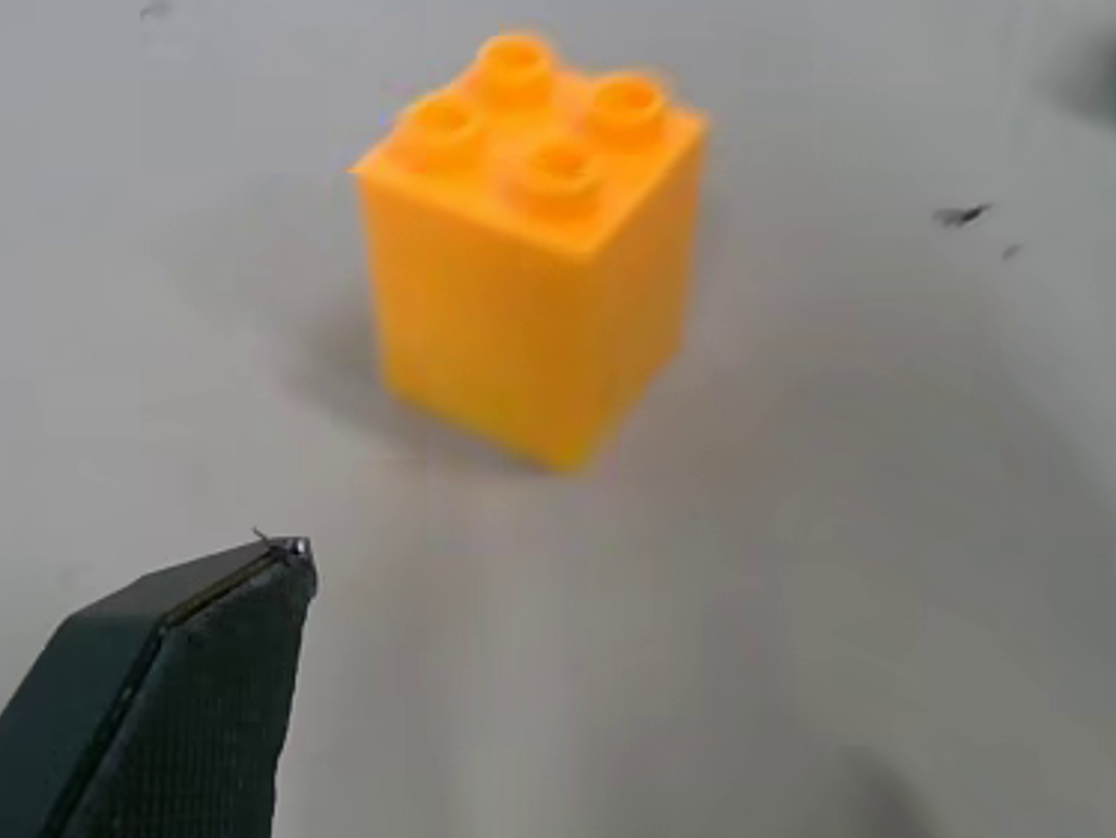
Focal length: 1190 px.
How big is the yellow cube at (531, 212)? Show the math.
Physical size ≈ 4.8 cm
Edge pixels: (459, 423), (579, 73)
Size in pixels = sqrt((579 - 459)^2 + (423 - 73)^2) = 370 px
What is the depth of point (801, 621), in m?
0.14
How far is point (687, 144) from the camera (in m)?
0.15
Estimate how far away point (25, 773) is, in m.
0.06
